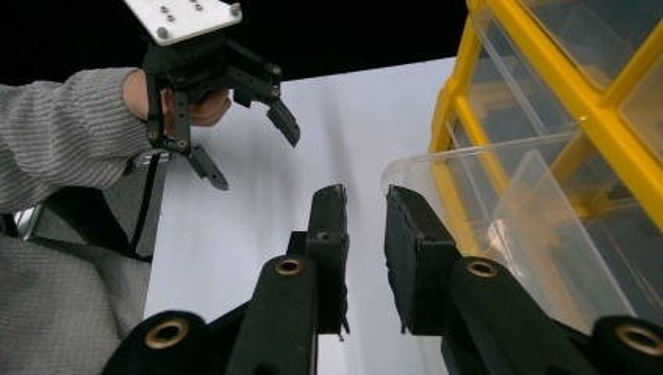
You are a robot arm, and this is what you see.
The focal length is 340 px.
Given point x=202, y=267 and point x=571, y=166, the farther one from the lens is point x=202, y=267.
Relative to the camera, point x=240, y=92 sits at a depth of 11.8 inches.
The distance between the lens and point x=77, y=89 is 12.9 inches.
Measured from the camera, point x=324, y=255 is 3.0 inches away.
In this image, the depth of point x=369, y=350 is roughly 11.9 inches.
The distance from the camera to point x=91, y=327 is 14.5 inches.
